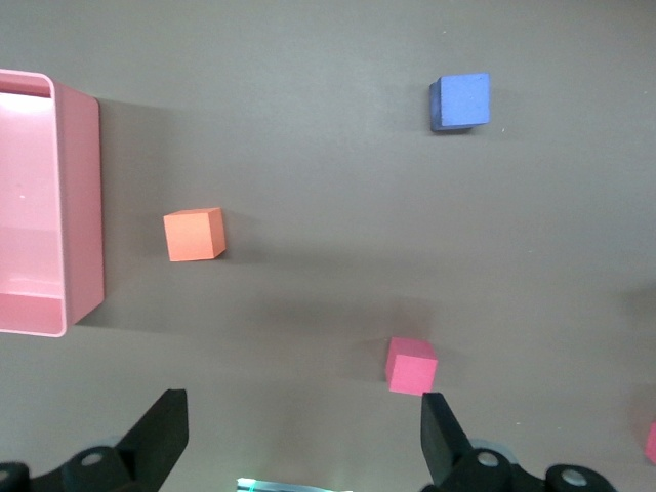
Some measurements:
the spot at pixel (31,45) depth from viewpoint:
0.53 m
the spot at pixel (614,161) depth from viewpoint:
0.55 m
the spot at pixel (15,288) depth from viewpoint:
0.60 m
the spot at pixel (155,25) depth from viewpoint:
0.52 m
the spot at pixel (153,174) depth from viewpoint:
0.57 m
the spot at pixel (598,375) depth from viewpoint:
0.62 m
